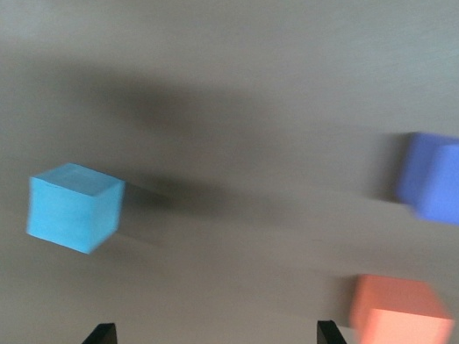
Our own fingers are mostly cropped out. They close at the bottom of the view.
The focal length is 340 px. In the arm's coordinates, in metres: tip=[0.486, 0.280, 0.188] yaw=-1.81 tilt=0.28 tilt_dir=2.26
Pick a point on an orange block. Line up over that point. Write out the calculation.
Orange block: at (400, 321)
Spot straight below the gripper: (259, 201)
Error right in the picture ≈ 0.134 m
Error up in the picture ≈ -0.089 m
Picture right, in the arm's axes = (cos(yaw), sin(yaw)) = (cos(-1.81), sin(-1.81)) = (-0.237, -0.972)
Picture up, in the arm's axes = (-sin(yaw), cos(yaw)) = (0.972, -0.237)
Move = error right × picture right + error up × picture up = 0.134 × (-0.237, -0.972) + (-0.089) × (0.972, -0.237) = (-0.118, -0.109) m
Target = tip + move = (0.486, 0.280) + (-0.118, -0.109) = (0.368, 0.171) m
Length of the move = √((-0.118)² + (-0.109)²) = 0.161 m
Lined up to begin with (within 0.02 m)? 0.161 ≥ 0.02, so no
